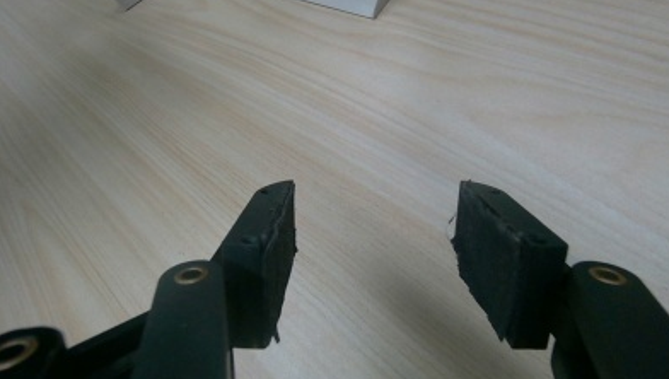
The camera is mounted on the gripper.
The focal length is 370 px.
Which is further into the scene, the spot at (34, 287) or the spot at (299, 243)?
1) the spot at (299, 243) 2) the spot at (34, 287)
2
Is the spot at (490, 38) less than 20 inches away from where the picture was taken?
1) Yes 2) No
1
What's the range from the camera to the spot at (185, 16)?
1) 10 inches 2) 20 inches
1
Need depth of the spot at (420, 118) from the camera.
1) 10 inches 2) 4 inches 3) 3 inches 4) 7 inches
4
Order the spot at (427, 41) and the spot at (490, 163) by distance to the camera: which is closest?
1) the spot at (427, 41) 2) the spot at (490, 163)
2
